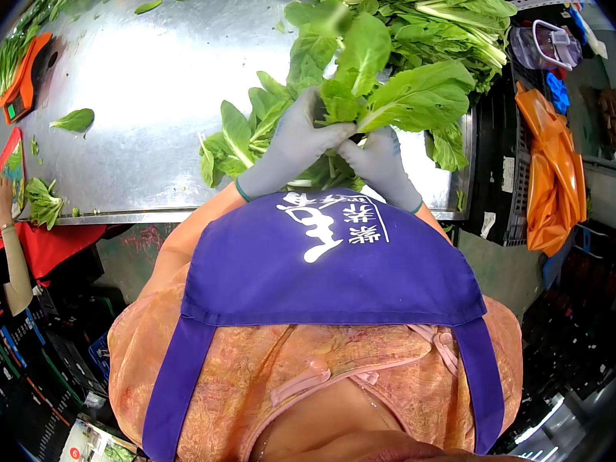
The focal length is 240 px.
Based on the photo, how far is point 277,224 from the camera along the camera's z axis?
22.6 centimetres

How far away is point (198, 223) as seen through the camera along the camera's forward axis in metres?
0.31

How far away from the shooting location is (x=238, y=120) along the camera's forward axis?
386mm

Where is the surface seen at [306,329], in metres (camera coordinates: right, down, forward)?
(-0.001, 0.067, 0.151)

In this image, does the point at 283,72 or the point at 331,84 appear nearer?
the point at 331,84

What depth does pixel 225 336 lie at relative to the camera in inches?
6.06

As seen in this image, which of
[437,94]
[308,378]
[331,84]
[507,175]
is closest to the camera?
[308,378]

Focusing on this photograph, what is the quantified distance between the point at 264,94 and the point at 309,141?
0.18 meters

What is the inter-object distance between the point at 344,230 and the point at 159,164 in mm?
413

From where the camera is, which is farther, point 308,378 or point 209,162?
point 209,162

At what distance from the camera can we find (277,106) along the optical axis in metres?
0.35

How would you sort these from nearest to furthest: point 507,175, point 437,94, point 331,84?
point 437,94 < point 331,84 < point 507,175

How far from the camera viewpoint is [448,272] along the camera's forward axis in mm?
186

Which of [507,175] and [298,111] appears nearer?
[298,111]

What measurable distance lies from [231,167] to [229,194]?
0.14 m

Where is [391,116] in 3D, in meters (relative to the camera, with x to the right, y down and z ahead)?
(0.091, -0.125, 0.225)

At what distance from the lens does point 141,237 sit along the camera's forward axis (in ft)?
4.14

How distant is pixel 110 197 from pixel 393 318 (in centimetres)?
59.7

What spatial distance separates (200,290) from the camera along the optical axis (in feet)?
0.57

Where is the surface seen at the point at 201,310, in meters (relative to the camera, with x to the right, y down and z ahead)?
(-0.080, 0.060, 0.160)

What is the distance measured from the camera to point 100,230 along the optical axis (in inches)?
28.09

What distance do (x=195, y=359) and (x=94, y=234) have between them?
1012mm

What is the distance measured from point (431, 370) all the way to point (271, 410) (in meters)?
0.11
